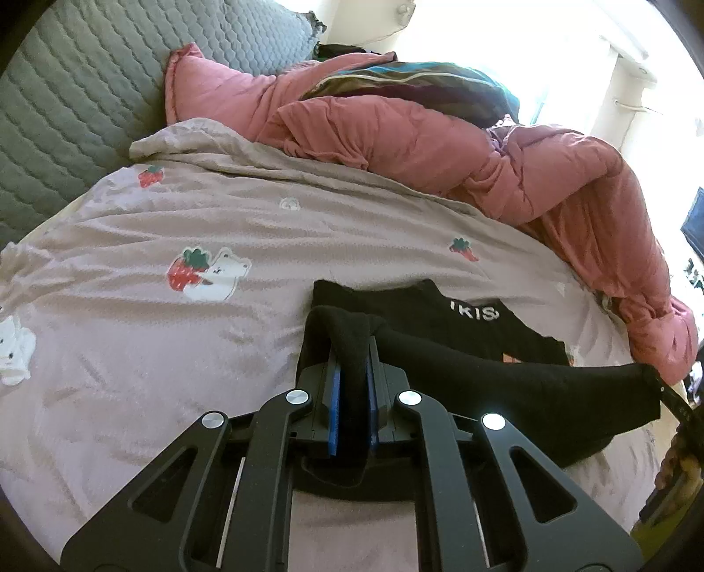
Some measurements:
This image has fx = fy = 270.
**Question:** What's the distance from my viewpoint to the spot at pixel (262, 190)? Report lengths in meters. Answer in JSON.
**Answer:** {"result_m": 0.42}

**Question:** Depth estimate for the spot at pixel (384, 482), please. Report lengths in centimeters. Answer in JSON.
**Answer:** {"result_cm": 15}

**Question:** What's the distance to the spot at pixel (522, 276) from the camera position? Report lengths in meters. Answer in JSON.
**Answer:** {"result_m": 0.47}

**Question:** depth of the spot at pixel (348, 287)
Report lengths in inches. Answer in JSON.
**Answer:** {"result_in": 12}

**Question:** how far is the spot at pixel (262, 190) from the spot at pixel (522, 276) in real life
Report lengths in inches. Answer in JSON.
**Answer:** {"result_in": 20}

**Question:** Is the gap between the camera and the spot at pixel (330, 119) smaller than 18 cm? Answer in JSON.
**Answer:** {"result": false}

